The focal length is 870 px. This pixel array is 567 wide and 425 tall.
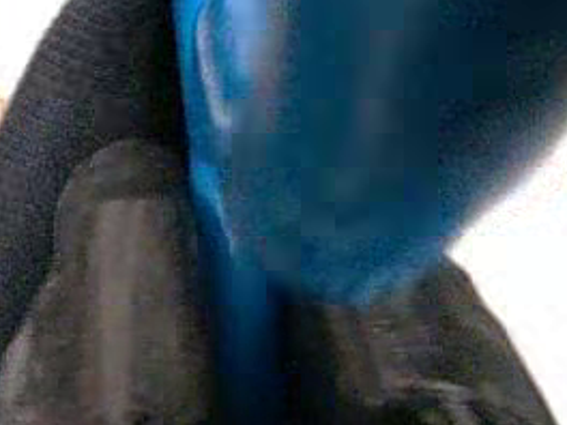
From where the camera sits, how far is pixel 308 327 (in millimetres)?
69

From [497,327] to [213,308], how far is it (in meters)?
0.023

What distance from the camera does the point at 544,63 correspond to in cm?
6.4

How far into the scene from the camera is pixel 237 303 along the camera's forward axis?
7.1cm

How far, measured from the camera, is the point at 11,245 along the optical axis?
0.095m

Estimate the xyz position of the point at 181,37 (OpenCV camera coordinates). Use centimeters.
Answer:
(-1.0, -1.8, 8.7)

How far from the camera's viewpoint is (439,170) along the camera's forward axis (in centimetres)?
7.3

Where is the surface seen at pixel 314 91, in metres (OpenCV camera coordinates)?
(0.002, -0.010, 0.072)

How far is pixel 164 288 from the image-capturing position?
66mm

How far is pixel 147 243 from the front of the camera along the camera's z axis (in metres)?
0.068

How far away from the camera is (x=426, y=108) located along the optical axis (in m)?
0.068

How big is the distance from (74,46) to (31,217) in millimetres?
20

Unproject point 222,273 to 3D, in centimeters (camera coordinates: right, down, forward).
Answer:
(-0.5, 0.5, 7.1)

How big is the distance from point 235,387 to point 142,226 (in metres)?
0.015

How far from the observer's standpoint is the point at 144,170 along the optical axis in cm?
7.8
